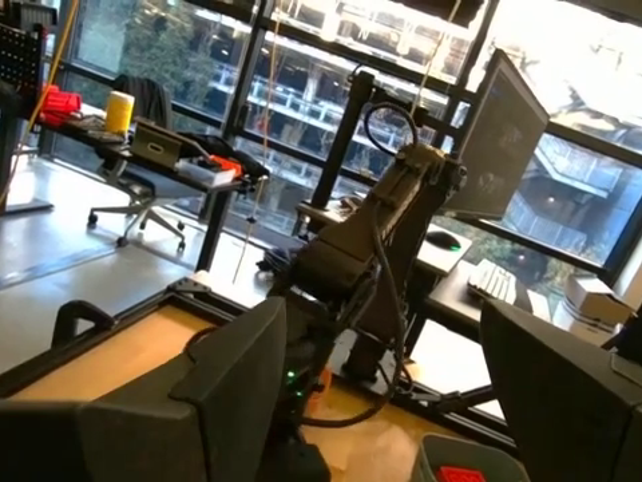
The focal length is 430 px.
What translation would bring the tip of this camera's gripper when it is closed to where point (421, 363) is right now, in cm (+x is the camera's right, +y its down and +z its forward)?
(20.3, 24.4, 81.1)

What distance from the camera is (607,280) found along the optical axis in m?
3.230

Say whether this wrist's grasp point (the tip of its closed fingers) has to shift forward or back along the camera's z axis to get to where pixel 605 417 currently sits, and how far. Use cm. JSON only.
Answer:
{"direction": "back", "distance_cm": 5.0}

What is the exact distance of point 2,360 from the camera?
1748 mm

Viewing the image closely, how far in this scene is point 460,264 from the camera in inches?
56.53

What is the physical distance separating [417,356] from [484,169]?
51.7 centimetres

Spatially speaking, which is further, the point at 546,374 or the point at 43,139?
the point at 43,139

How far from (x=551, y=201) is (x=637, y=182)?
61.5 centimetres

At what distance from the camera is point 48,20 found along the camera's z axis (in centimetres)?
206.9

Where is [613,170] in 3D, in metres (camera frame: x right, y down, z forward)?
(2.208, -0.531, 3.132)

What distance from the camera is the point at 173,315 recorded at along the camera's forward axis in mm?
768

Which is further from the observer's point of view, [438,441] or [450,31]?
[450,31]

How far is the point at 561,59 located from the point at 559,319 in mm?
1917

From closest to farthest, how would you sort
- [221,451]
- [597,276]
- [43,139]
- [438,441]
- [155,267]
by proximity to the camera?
[221,451] → [438,441] → [155,267] → [597,276] → [43,139]

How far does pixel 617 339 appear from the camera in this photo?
63.2 centimetres

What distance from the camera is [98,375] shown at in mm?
579

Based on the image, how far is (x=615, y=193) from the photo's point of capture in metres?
3.158

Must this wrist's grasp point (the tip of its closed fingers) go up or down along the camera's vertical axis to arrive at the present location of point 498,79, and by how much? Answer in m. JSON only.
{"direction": "up", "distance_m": 0.373}

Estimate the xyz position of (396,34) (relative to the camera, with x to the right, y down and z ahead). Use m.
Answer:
(0.580, -1.578, 3.277)

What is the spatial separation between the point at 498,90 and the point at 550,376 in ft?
3.340

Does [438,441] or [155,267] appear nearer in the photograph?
[438,441]

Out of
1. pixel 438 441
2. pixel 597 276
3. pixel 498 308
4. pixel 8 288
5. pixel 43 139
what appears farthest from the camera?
pixel 43 139

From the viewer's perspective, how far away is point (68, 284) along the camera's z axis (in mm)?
2410

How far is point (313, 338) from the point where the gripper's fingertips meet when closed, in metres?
0.298

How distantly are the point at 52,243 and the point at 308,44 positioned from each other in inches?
90.50

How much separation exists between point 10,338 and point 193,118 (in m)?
2.325

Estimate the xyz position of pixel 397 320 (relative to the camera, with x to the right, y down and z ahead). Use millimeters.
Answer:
(120, 124, 666)
